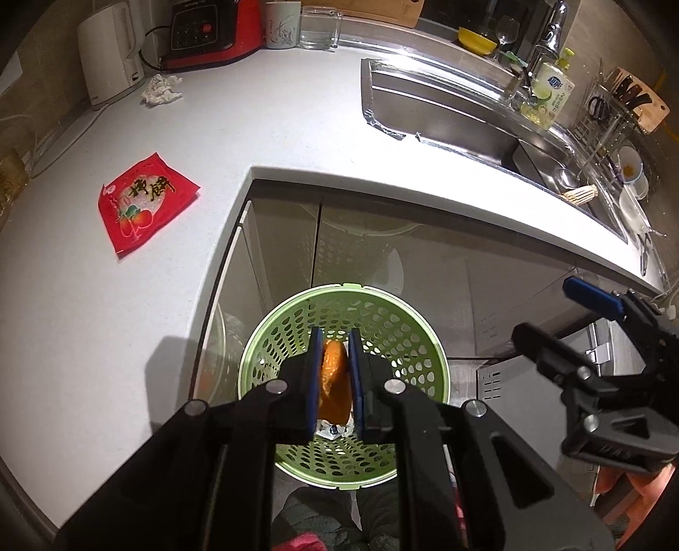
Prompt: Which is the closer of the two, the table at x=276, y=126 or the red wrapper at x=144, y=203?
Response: The red wrapper.

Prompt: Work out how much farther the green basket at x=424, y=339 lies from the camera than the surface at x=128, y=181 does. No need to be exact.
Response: 146 mm.

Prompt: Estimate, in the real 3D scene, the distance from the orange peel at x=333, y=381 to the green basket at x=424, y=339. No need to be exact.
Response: 272 mm.

